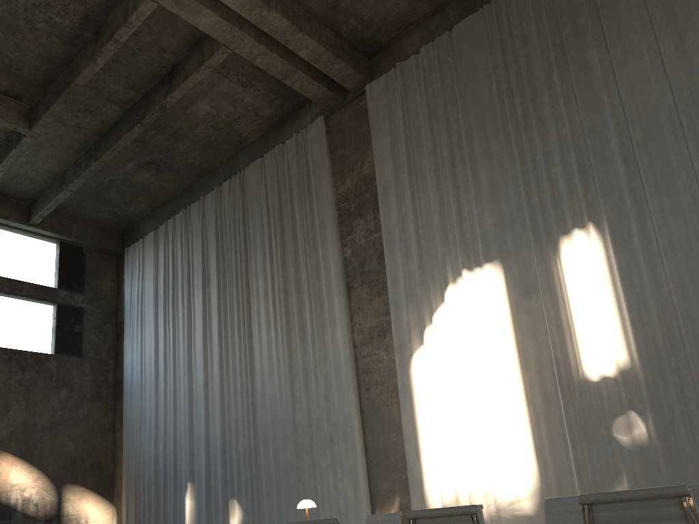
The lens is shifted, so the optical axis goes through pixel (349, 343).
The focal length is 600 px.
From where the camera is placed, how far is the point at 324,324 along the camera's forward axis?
1105 centimetres

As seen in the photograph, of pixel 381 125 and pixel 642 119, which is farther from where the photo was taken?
pixel 381 125

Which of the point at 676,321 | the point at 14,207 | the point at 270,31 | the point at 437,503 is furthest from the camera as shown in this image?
the point at 14,207

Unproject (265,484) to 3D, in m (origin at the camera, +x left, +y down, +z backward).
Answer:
(1.58, 2.67, -11.34)

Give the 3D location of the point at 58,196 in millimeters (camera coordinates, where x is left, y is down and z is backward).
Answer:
(6812, -3439, -14037)

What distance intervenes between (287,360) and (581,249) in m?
5.69

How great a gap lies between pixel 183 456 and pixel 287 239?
5.34 m

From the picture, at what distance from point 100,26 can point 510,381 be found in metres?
8.91

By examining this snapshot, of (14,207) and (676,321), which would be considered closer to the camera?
(676,321)

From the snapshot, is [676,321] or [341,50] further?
[341,50]

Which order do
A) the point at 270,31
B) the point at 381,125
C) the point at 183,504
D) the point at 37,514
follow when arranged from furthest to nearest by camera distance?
the point at 37,514, the point at 183,504, the point at 381,125, the point at 270,31

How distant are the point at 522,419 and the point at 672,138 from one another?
398cm

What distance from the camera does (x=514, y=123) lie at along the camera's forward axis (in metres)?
8.91

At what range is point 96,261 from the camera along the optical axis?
655 inches

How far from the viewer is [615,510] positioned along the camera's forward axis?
2402 millimetres

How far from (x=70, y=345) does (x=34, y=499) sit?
3.89 m

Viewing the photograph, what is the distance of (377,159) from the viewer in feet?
35.1

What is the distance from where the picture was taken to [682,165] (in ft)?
23.8

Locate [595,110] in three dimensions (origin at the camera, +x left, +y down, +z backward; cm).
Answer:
(-334, -316, -814)

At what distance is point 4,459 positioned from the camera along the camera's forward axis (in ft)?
44.7

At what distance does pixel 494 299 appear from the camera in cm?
871

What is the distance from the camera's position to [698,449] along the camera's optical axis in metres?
6.71

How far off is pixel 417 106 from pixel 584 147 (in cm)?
323
